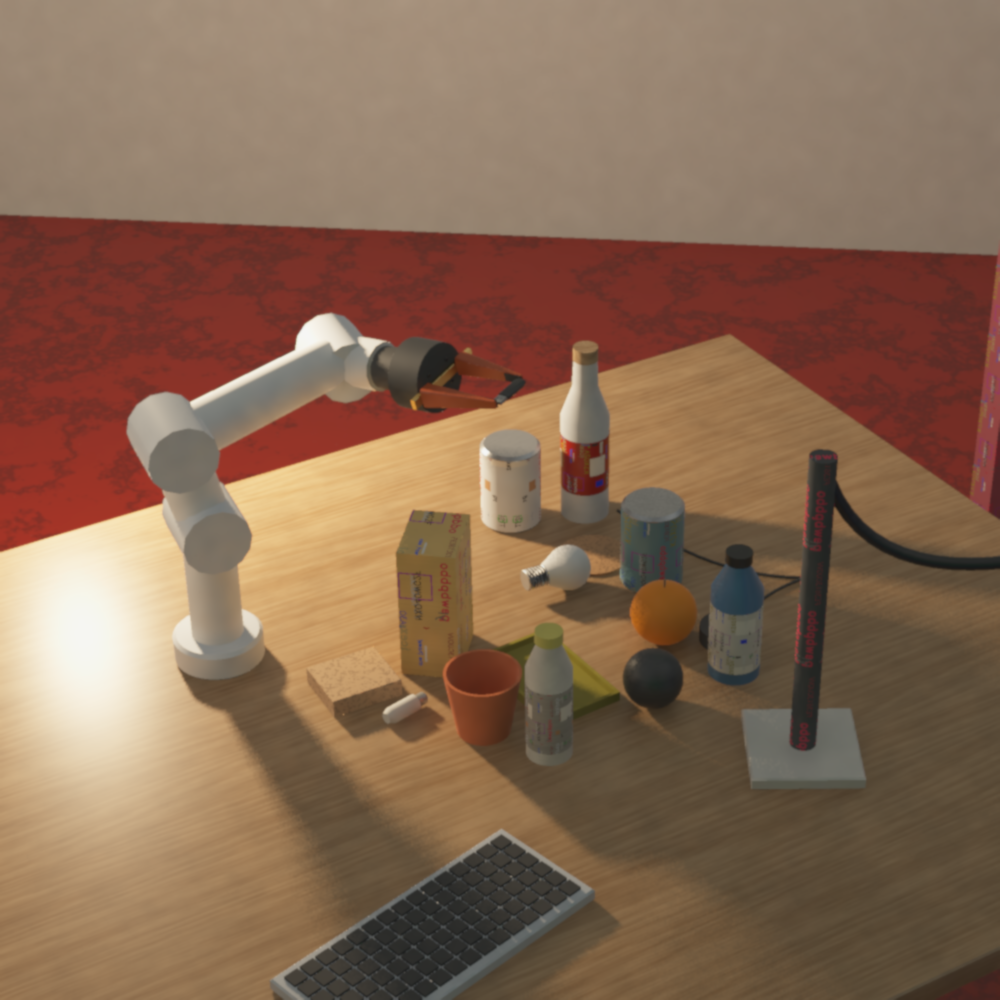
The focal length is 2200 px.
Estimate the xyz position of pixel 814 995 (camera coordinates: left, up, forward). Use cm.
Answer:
(-29.1, -45.8, 203.1)

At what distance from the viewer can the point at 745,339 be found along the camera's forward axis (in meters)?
4.42

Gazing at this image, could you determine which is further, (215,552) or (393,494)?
(393,494)

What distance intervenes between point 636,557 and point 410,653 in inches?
11.82

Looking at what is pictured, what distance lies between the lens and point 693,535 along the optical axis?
269.3 centimetres

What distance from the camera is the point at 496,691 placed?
238.3 centimetres

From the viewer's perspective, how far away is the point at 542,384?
4.27 m

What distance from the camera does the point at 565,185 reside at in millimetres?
4768

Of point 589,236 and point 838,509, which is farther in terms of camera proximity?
point 589,236

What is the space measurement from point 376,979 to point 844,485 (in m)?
1.04

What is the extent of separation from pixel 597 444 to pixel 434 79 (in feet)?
7.19

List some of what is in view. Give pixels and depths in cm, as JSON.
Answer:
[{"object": "bulb", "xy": [559, 570], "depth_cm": 256.4}, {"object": "box", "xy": [434, 591], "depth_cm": 239.3}]

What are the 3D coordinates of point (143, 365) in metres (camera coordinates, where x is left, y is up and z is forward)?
(0.708, 0.267, 4.364)

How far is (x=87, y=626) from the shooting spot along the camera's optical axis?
254.9 centimetres

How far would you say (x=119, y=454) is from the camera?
4073 millimetres

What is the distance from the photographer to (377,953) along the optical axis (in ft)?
6.77

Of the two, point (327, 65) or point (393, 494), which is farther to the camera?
point (327, 65)
